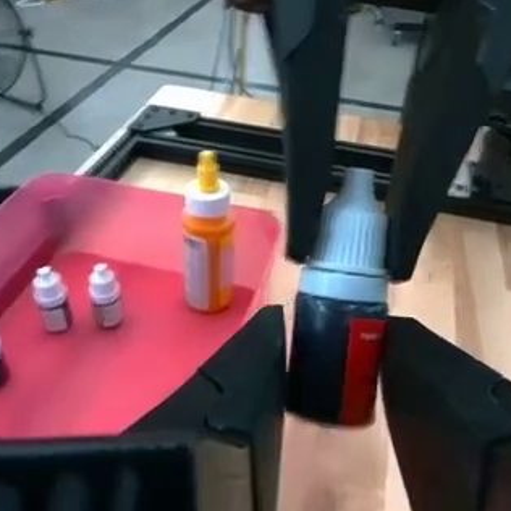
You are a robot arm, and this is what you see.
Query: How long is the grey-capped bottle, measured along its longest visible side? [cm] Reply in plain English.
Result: Maybe 5.0 centimetres.
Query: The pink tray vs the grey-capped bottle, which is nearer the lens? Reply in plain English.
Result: That's the grey-capped bottle.
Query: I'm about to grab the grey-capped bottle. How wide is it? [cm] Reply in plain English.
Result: That'd be about 1.7 centimetres.
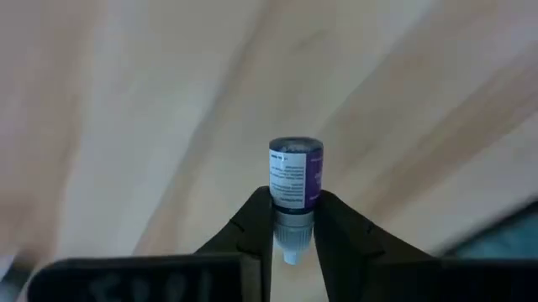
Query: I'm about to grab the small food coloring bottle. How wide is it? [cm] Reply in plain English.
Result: That'd be about 1.5 centimetres.
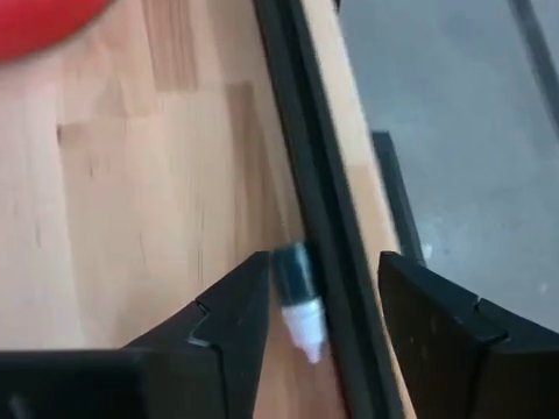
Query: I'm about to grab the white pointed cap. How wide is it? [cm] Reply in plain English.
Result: That'd be about 1.4 centimetres.
